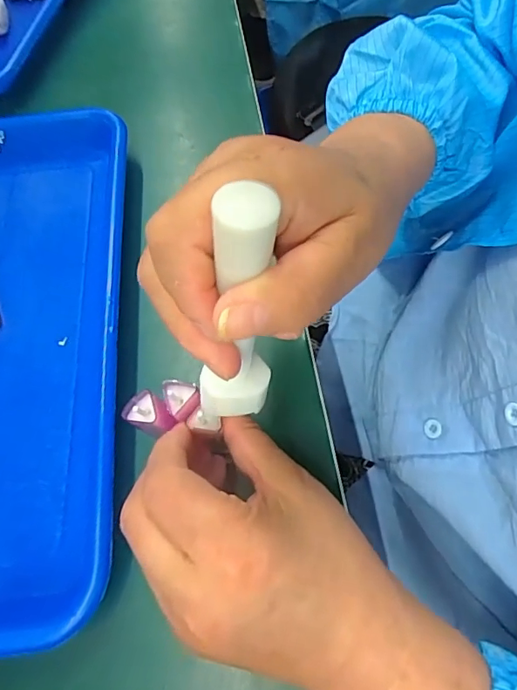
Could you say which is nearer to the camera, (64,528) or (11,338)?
(64,528)

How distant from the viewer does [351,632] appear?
20.6 centimetres

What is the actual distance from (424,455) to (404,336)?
0.09 meters

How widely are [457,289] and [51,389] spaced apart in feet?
0.90

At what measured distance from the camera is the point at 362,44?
26.4 centimetres

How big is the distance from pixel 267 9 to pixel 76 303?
28.28 inches

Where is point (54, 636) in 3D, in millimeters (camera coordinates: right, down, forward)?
(-90, 127, 250)

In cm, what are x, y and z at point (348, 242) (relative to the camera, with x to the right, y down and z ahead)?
(3.1, -3.5, 16.1)

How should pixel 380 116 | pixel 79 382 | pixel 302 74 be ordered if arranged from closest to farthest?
1. pixel 380 116
2. pixel 79 382
3. pixel 302 74

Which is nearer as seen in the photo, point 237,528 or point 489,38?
point 237,528

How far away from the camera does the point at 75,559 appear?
26.7cm

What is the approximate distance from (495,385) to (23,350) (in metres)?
0.29

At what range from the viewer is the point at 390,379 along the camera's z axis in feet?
1.22

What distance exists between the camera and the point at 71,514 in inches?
11.04

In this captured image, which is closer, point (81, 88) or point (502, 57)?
point (502, 57)

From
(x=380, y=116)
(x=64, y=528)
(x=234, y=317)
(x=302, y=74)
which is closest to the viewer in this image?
(x=234, y=317)

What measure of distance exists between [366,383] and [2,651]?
287 mm

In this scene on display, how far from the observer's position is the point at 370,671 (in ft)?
0.69

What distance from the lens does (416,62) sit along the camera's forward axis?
0.23 m

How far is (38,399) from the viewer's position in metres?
0.31

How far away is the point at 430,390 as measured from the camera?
0.35m

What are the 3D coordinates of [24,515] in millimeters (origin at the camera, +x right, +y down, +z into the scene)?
(-124, 88, 289)

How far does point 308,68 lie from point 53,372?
585 mm
